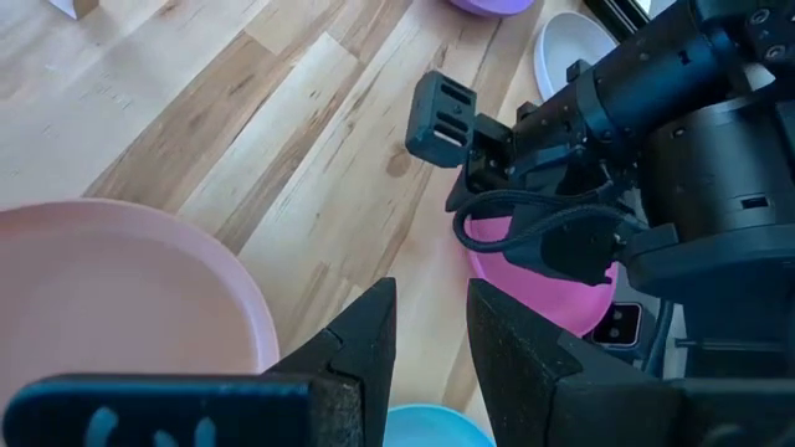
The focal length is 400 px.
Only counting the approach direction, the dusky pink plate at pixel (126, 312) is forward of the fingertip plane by 95 millimetres.
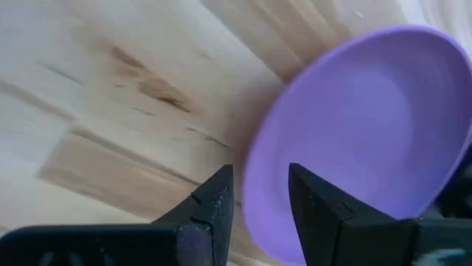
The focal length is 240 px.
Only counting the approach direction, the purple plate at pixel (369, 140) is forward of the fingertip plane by 91 millimetres.
